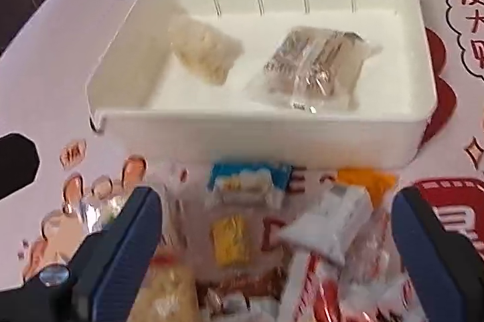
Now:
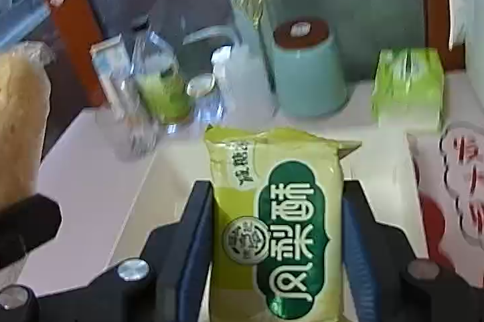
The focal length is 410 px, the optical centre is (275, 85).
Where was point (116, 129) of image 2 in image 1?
out of view
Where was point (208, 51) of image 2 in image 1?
out of view
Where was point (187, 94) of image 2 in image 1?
out of view
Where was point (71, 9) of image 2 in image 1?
out of view
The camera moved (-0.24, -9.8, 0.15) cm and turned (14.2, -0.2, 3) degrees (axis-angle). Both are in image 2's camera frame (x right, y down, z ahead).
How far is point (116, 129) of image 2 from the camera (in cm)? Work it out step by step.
In image 1: out of view, so can't triangulate
Depth by eye ≈ 69.7 cm
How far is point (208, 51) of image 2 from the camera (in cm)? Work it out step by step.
In image 1: out of view, so can't triangulate
Depth by eye ≈ 73.6 cm
